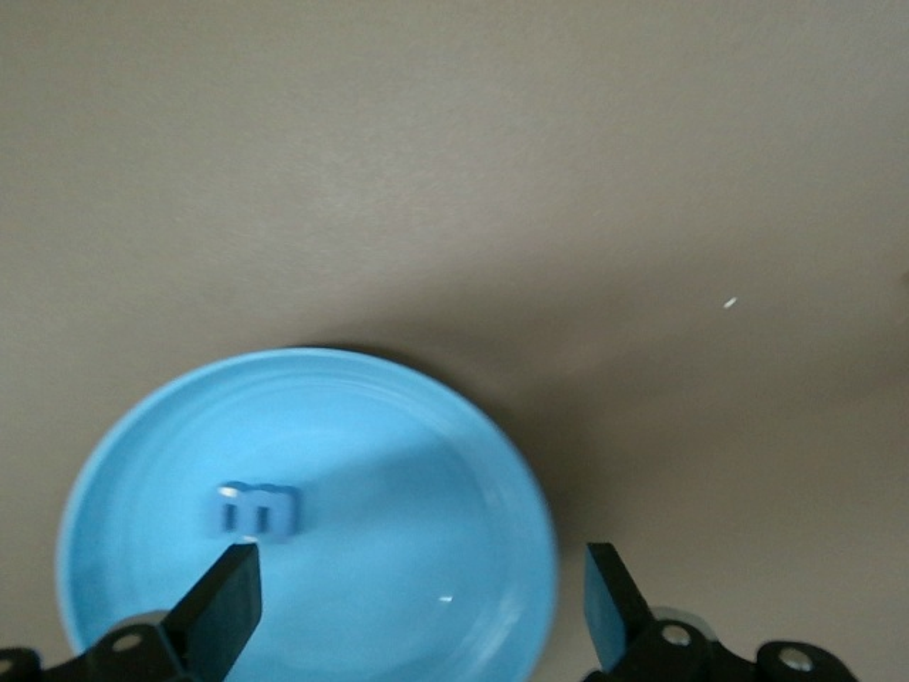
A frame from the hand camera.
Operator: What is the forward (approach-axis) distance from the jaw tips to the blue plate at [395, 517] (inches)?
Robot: 2.8
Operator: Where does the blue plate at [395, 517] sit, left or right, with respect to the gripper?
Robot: left
